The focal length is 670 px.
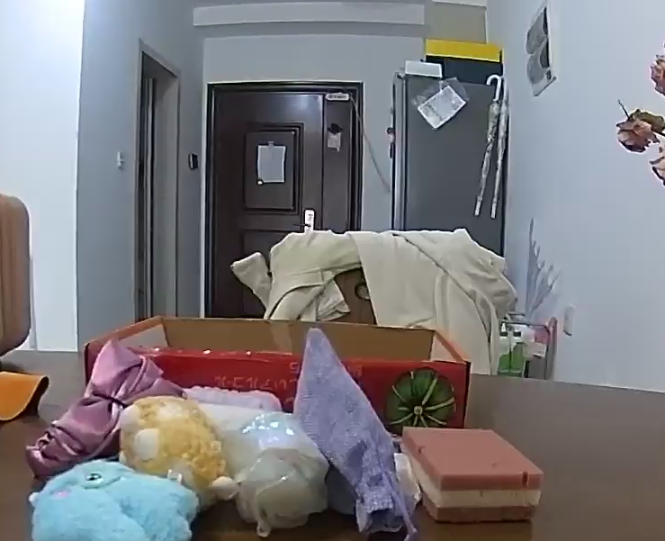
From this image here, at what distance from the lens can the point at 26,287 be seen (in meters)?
0.857

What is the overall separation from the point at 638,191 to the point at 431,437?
1.296 meters

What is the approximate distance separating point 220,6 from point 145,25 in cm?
110.0

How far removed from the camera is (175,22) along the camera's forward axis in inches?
171.49

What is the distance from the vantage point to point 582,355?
1880 millimetres

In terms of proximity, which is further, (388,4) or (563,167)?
(388,4)

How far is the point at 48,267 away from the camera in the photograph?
294.8cm

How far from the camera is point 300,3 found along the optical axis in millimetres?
4675

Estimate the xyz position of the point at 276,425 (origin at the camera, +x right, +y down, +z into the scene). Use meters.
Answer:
(-0.031, 0.086, 0.367)

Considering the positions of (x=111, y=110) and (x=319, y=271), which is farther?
(x=111, y=110)

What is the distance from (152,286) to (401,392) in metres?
3.834

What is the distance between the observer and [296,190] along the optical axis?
505.1cm

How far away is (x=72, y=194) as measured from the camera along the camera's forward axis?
292.9 centimetres

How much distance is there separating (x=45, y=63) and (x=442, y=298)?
7.951 feet

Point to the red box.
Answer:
(287, 372)

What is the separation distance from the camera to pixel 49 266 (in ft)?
9.671

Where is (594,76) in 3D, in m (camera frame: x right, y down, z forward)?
(0.775, -0.612, 1.843)

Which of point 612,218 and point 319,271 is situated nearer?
point 319,271
